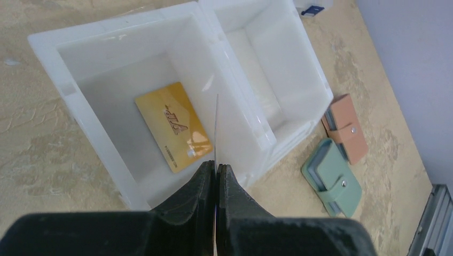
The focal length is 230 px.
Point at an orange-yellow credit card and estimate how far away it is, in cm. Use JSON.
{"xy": [164, 105], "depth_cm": 24.1}
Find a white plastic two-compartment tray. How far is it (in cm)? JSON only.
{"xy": [244, 58], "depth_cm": 30.7}
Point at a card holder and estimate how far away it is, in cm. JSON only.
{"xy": [340, 120], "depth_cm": 36.2}
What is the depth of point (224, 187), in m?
0.098
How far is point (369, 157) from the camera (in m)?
0.445
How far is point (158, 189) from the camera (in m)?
0.229
